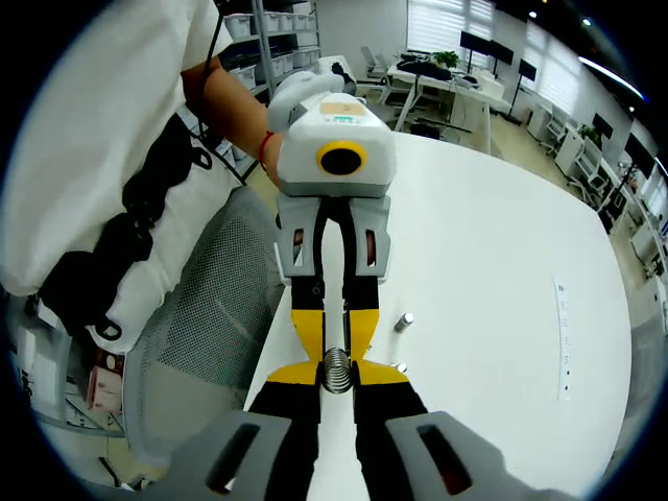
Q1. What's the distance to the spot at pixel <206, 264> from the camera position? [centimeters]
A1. 27.4 centimeters.

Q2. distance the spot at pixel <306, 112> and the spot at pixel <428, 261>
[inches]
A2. 13.2 inches.

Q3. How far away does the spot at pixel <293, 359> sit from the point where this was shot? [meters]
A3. 0.300 meters.

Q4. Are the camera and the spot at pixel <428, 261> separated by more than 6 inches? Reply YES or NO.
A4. YES.

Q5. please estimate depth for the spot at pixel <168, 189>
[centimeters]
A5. 16.8 centimeters.

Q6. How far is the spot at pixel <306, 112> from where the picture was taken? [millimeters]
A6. 110 millimeters.

